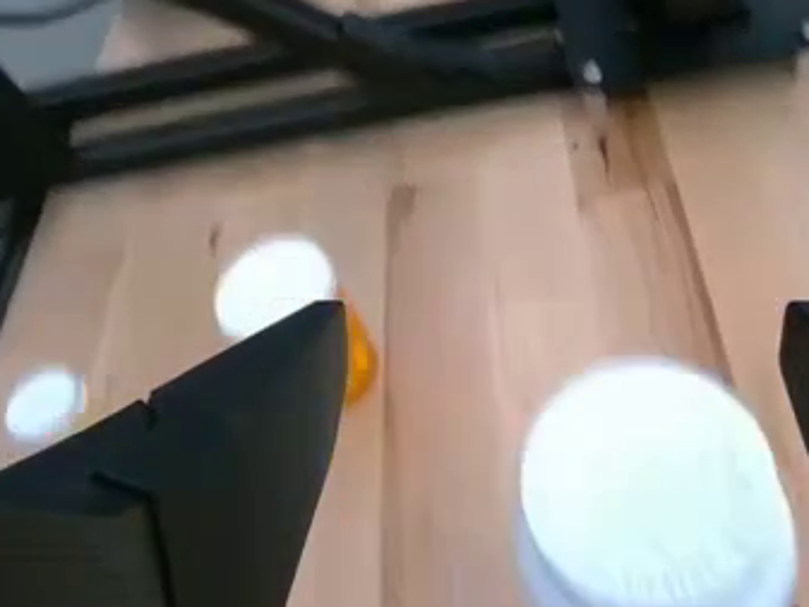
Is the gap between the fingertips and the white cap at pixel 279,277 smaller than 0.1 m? no
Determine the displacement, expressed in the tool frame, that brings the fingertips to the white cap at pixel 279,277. 0.090 m to the left / 0.070 m down / 0.159 m forward
